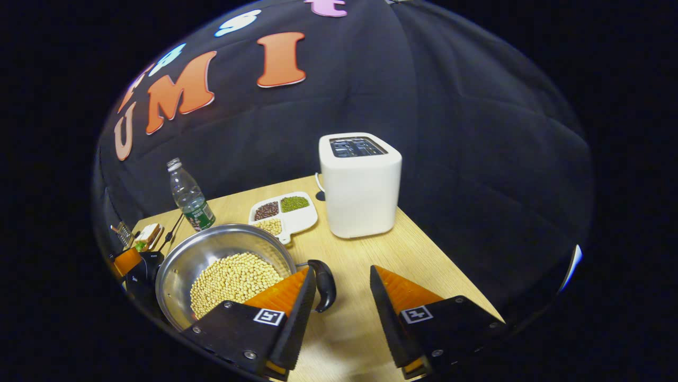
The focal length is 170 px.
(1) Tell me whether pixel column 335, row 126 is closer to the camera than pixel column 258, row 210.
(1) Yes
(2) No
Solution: 2
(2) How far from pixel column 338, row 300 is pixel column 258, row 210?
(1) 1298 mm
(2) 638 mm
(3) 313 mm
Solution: 3
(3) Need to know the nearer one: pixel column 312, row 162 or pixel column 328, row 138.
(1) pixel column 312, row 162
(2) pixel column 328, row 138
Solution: 2
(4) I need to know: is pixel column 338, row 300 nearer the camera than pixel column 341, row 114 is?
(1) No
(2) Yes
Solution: 2
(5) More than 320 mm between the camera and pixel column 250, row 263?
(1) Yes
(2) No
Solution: 2
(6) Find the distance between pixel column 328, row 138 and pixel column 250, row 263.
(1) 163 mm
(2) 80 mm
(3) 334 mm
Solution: 3
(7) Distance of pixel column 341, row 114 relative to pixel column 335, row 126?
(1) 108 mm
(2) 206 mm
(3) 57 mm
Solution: 3
